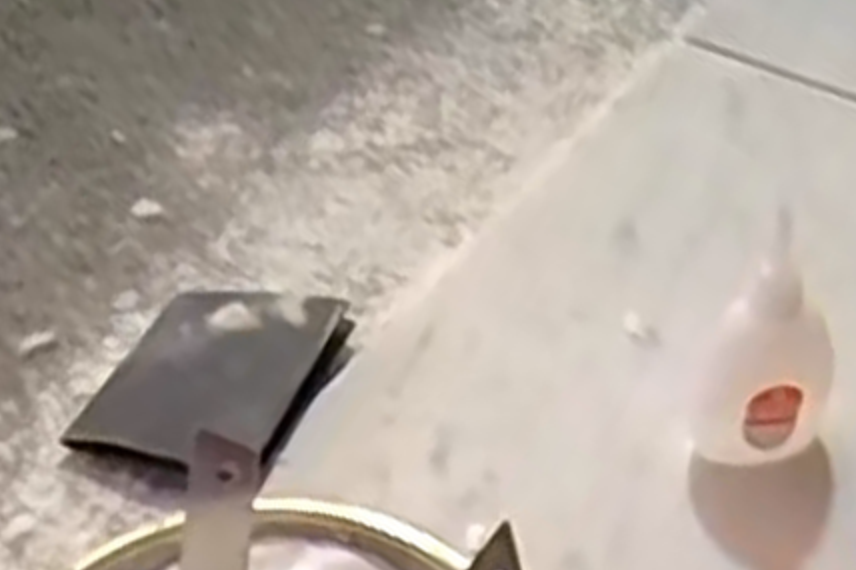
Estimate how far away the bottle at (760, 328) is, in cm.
49.1
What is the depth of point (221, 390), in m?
0.516
